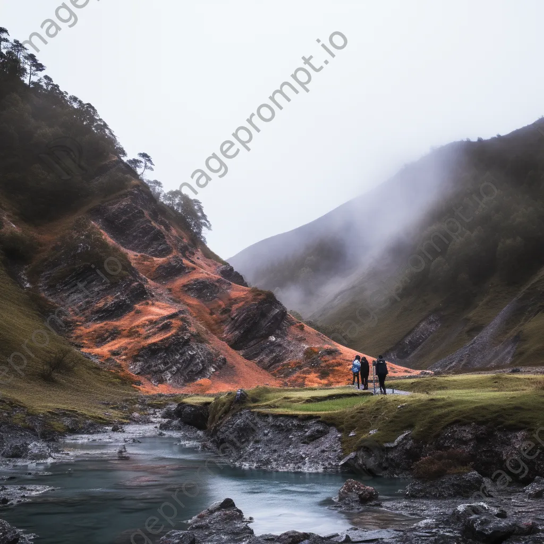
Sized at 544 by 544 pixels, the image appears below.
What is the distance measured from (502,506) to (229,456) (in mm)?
18876

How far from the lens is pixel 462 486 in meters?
17.5

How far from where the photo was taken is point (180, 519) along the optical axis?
16891mm

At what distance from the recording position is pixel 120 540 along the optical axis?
47.8ft

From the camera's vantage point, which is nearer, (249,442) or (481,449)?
(481,449)

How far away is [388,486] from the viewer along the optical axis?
19703mm

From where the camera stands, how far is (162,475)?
24.7m

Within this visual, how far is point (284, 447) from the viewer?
27.6 metres

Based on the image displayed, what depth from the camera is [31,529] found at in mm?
15250

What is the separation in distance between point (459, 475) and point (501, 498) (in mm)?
2102

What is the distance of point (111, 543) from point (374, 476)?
12.2 meters

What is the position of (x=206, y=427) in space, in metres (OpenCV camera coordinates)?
(-5.97, 14.27, 42.97)

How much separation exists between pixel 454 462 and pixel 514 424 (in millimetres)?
3018

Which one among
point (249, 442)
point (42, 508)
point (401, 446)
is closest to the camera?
point (42, 508)

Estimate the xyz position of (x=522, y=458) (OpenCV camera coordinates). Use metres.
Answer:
(9.83, 7.31, 18.38)

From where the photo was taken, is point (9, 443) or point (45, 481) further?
point (9, 443)

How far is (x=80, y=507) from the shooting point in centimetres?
1848

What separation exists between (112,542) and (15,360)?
47.5m

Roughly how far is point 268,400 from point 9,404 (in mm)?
20510

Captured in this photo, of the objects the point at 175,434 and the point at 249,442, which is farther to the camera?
the point at 175,434

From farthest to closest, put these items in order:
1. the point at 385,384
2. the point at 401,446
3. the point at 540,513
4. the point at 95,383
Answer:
the point at 95,383 → the point at 385,384 → the point at 401,446 → the point at 540,513

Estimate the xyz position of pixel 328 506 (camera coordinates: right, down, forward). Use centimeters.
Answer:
(214, 887, 1770)

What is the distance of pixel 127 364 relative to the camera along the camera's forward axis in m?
78.6
